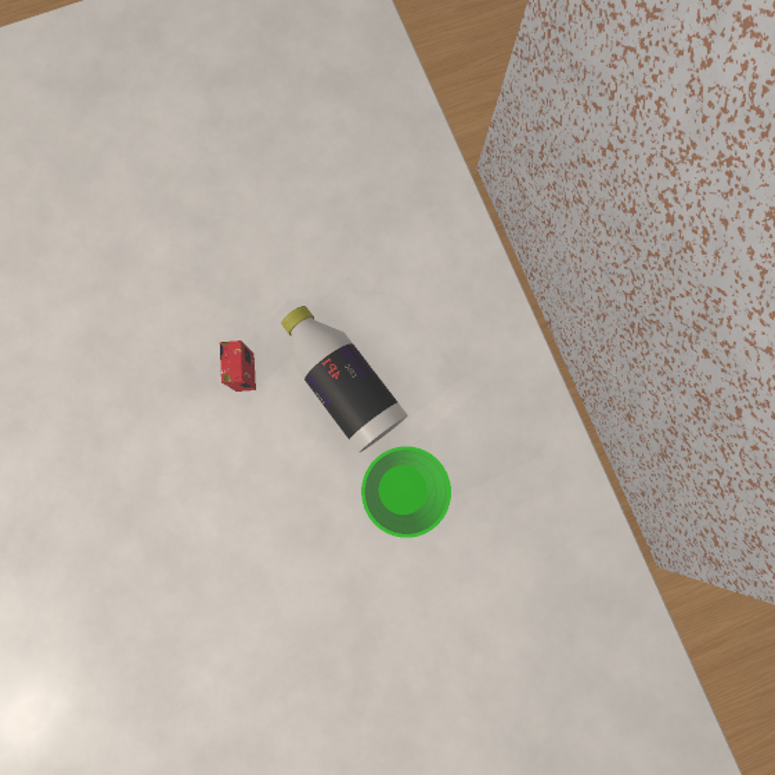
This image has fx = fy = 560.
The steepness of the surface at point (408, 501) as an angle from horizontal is 0°.
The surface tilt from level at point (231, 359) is 0°.
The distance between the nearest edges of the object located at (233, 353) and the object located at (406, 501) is 141 mm.
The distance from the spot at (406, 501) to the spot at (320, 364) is 157 mm.
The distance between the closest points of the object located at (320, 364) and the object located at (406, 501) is 18 mm.
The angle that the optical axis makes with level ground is 81°.
